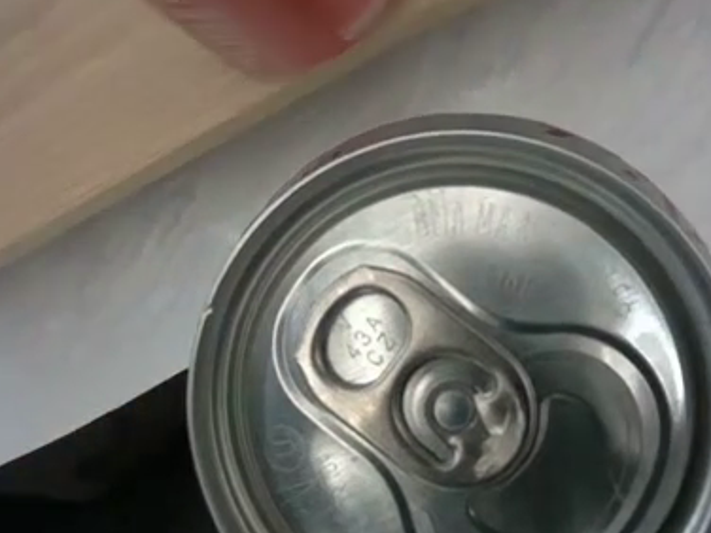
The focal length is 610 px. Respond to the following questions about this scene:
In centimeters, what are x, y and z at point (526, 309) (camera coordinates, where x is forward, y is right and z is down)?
(6.6, 1.9, 0.5)

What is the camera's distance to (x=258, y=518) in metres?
0.069

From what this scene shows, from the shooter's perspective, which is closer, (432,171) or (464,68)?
(432,171)

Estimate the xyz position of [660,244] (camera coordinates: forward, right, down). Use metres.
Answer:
(0.065, 0.033, -0.002)

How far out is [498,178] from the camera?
68 millimetres

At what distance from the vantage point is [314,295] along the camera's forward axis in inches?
2.76

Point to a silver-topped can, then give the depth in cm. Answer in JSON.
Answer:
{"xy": [473, 373], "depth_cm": 6.7}

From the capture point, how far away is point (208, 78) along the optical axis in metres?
0.160

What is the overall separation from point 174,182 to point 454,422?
0.179 m

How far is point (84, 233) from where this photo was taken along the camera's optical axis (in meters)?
0.229

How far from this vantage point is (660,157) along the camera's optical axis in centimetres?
18.6

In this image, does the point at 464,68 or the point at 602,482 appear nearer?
the point at 602,482

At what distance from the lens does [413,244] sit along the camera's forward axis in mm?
69

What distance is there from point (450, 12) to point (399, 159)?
0.104 meters

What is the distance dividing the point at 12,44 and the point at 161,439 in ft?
0.499

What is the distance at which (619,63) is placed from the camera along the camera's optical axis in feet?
0.620
